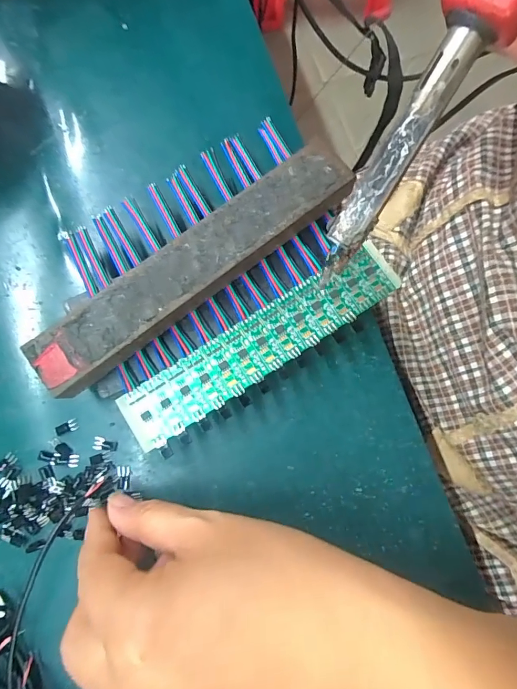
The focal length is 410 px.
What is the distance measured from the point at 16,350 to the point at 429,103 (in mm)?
238

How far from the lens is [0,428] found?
0.741ft

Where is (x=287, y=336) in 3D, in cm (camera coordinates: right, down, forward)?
(1.6, -0.4, 21.9)

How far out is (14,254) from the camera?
245 mm

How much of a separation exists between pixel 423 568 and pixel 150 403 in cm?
16.7

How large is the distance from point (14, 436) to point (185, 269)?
13.4 cm

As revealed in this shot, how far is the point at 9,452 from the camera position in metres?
0.224

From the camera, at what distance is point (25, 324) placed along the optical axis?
237 mm

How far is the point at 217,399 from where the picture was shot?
21.2 cm

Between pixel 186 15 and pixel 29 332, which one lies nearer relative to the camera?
pixel 29 332

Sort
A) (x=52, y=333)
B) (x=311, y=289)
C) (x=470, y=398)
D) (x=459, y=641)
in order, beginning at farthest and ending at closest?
(x=470, y=398) → (x=311, y=289) → (x=52, y=333) → (x=459, y=641)

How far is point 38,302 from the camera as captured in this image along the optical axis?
240mm

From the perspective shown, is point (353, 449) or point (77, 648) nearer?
point (77, 648)

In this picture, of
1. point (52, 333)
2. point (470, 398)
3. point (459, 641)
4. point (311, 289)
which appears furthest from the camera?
point (470, 398)

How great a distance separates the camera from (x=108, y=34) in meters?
0.272

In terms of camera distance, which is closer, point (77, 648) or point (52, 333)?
point (77, 648)

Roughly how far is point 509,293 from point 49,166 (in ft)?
0.961

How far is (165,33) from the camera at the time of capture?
10.76 inches

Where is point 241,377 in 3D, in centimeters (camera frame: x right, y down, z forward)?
(-0.9, 1.8, 21.5)

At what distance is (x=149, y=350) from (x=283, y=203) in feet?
0.348

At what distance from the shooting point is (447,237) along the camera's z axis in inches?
11.37

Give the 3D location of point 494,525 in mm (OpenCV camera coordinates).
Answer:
(173, 133, 297)

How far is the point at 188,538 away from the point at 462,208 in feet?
0.883
